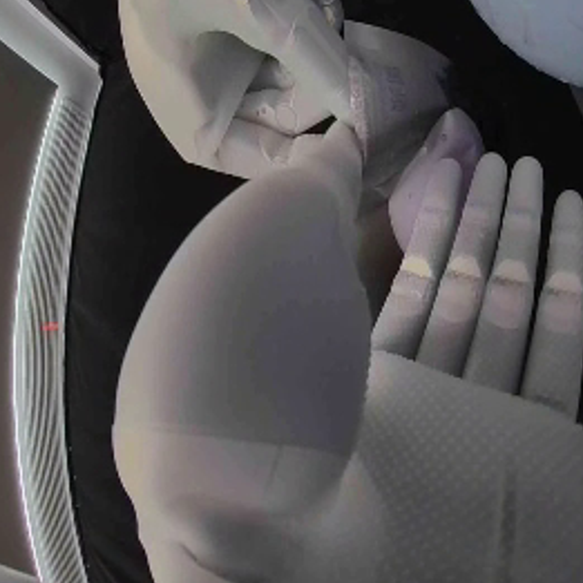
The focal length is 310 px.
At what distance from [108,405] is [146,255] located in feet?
1.531

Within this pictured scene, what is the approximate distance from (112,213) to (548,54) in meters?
1.355

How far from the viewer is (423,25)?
53.7cm

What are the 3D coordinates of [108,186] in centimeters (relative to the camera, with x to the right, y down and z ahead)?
(-81.4, -32.4, 117.6)

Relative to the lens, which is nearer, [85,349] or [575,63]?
[575,63]

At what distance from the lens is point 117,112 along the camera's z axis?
1.237 metres

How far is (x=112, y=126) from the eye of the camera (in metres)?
1.239

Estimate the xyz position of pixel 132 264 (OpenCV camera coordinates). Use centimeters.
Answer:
(-56.4, -5.5, 101.1)

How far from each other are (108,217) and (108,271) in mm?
189

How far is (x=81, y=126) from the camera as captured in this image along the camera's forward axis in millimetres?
1315

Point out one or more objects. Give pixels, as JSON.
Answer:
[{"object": "packet", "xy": [403, 77]}]

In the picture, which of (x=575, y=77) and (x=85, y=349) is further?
(x=85, y=349)

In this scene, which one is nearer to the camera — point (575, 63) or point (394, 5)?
point (575, 63)

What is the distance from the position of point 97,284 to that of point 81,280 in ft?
0.537

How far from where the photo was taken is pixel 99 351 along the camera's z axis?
1.066 meters

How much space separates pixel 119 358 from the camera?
0.999 m

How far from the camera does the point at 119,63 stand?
4.341ft

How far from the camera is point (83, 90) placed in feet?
4.268
